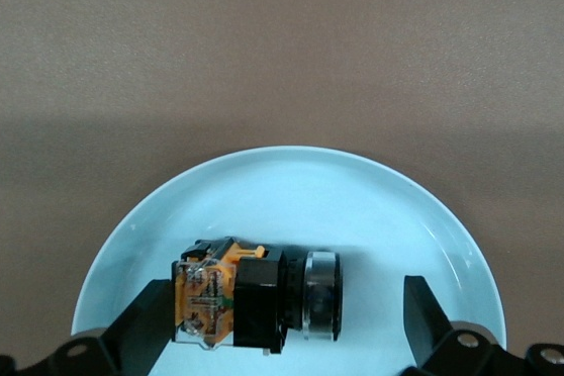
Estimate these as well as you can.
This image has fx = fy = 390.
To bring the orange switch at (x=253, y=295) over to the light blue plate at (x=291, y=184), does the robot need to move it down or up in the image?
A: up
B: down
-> A: up
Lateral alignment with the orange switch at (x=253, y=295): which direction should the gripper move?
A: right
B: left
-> B: left
